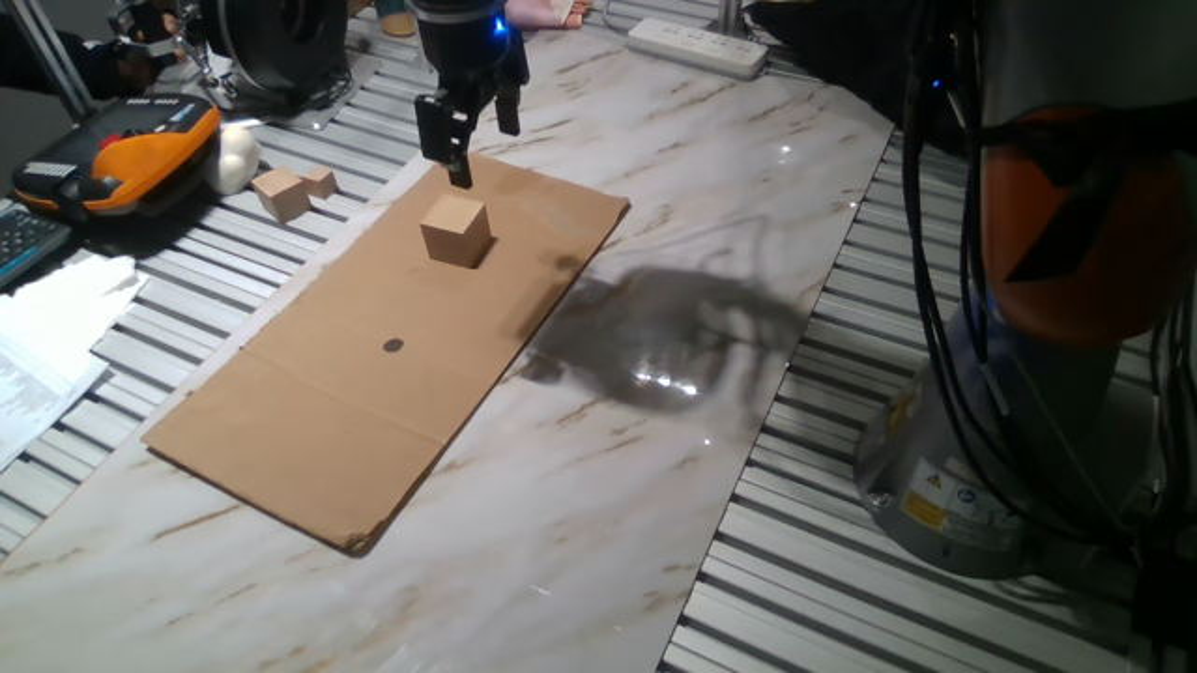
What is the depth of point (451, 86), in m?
0.737
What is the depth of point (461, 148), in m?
0.769
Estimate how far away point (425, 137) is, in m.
0.748
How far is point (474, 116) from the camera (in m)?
0.764
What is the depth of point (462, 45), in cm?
70.9
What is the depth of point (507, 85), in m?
0.799
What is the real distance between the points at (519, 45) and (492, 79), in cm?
5.4
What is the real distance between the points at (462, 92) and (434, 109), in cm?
3.7
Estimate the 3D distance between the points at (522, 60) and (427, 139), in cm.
13.6
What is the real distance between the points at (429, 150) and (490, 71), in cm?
9.1
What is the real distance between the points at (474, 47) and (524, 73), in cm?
12.1
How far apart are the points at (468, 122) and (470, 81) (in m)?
0.035
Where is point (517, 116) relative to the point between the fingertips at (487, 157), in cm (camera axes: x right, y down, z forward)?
2.8, -4.2, 0.7
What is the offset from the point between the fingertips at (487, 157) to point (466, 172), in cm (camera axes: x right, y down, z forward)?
-1.3, 2.3, -4.5
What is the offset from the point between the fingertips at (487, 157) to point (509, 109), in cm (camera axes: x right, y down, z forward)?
2.2, -4.8, 0.2
